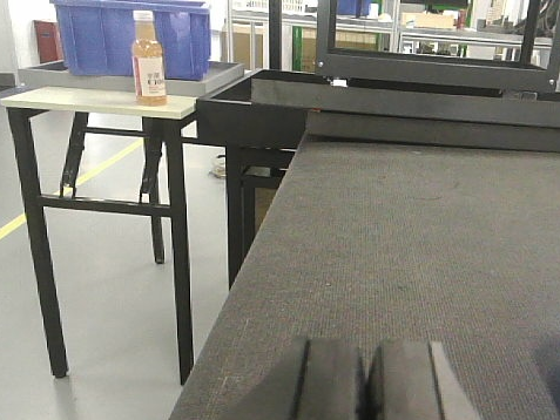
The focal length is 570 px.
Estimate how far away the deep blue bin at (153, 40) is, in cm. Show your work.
Actual size ≈ 33.0 cm
Edge pixels: (61, 40), (210, 40)
Size in pixels = 210 − 61 = 149 px
Depth = focal length × actual size ÷ size in pixels = 570 × 33.0 ÷ 149 = 126.2 cm
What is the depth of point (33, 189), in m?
1.491
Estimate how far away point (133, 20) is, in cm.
125.9
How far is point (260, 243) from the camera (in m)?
0.550
